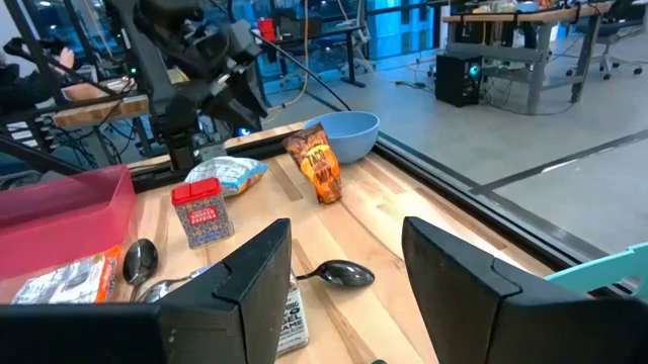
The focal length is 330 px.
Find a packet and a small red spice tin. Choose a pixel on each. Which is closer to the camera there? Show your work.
Packet: pixel (307, 146), depth ~ 51.0 cm
Small red spice tin: pixel (196, 197), depth ~ 44.0 cm
Comparison: 44.0 < 51.0
Closer: small red spice tin
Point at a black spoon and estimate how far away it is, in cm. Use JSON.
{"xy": [140, 261], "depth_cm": 42.4}
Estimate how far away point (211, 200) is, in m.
0.448
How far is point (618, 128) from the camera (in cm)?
255.8
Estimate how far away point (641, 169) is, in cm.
203.8
